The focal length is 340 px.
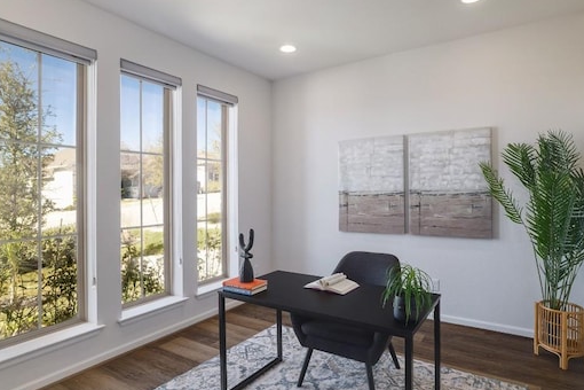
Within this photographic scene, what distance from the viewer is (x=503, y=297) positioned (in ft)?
9.60

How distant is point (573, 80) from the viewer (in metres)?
2.64

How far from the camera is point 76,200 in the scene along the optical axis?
2.78 meters

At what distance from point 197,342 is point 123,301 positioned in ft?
2.40

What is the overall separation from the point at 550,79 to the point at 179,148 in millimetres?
3384

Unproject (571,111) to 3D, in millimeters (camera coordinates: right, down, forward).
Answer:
(2334, -691, 2645)

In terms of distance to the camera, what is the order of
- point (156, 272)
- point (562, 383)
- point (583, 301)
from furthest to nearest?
point (156, 272)
point (583, 301)
point (562, 383)

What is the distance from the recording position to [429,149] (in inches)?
128

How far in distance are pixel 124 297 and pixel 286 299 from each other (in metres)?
1.83

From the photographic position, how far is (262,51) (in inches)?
139

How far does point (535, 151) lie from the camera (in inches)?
108

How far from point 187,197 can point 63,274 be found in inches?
45.5

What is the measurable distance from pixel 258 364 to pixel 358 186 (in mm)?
2056

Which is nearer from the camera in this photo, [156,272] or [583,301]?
[583,301]

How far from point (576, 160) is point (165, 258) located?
3699 millimetres

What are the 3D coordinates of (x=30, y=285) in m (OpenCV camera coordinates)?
(-1.84, 0.64, 2.54)

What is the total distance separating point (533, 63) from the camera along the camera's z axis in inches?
111

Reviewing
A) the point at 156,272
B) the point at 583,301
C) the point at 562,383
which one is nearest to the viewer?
the point at 562,383

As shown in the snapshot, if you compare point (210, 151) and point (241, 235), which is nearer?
point (241, 235)

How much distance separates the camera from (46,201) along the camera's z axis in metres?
2.61

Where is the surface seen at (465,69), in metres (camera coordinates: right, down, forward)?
(1.66, -1.19, 3.12)

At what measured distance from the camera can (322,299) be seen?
1.93 meters
